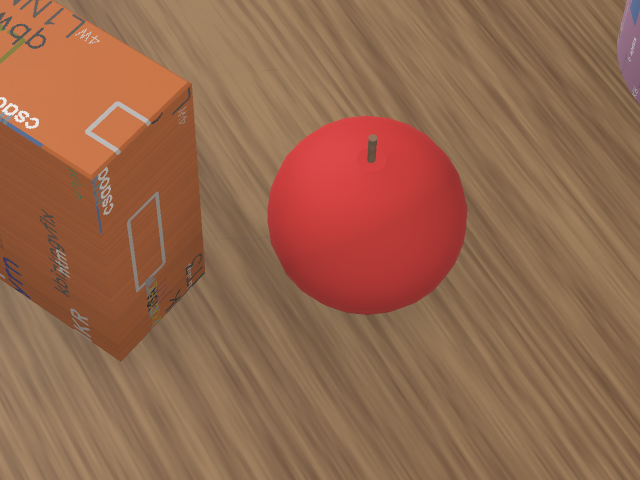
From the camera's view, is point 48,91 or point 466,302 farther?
point 466,302

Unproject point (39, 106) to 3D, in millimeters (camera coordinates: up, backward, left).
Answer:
(35, -430, 74)

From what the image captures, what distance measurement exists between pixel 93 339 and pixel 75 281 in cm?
2.9

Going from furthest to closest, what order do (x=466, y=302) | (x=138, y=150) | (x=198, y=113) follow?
(x=198, y=113) > (x=466, y=302) > (x=138, y=150)

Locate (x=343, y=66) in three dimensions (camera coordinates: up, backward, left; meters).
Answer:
(0.060, -0.563, -0.008)

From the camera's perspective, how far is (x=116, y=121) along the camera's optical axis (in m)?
0.428

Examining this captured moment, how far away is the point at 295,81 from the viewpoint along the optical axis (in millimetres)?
559

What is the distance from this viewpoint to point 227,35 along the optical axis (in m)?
0.570

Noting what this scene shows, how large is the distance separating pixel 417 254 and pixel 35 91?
118 mm

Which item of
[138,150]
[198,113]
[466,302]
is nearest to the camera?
[138,150]

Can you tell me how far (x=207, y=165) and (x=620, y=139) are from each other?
13.9 cm

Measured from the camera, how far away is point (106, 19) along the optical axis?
573 mm

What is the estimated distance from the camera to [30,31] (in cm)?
44.5

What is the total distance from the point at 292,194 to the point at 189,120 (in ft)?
0.142

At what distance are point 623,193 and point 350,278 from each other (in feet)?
0.374

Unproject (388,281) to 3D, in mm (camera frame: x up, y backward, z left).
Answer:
(-12, -471, -20)

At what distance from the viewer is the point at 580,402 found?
49.0cm

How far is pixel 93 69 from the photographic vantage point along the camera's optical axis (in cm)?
43.8

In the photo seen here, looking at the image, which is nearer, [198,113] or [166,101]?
[166,101]

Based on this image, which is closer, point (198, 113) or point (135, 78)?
point (135, 78)

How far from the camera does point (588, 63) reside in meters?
0.566

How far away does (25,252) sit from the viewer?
1.578 feet

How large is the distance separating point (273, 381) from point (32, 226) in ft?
0.285
